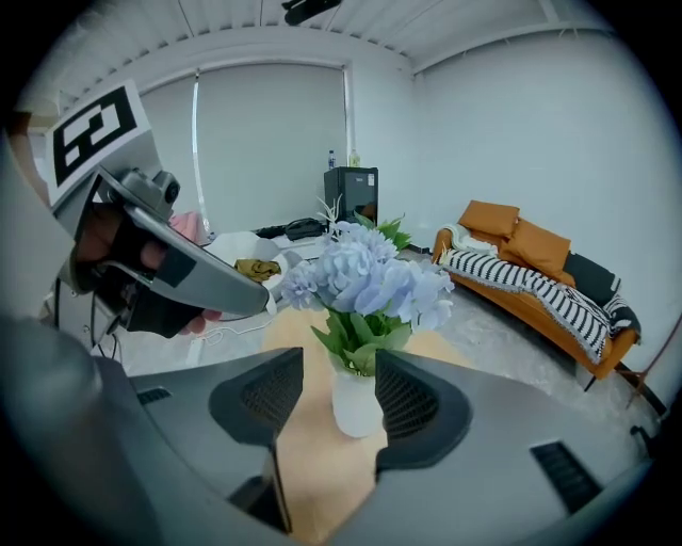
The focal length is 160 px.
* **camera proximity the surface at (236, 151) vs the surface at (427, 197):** The surface at (236, 151).
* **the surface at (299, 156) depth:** 161cm.
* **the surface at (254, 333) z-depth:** 104cm.
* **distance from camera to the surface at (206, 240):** 154cm.
